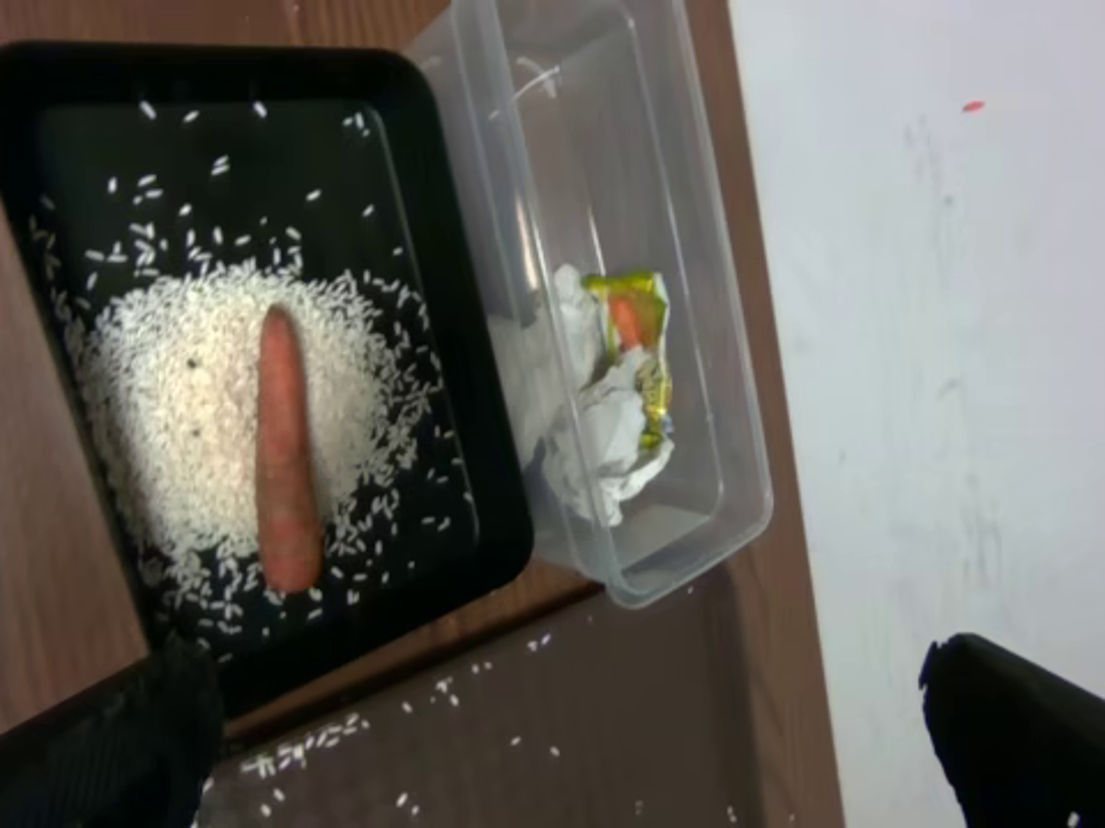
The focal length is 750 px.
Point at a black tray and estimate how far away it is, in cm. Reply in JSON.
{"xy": [348, 136], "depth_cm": 37.6}
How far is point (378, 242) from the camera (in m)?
0.39
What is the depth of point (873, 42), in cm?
49.5
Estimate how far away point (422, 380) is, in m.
0.40
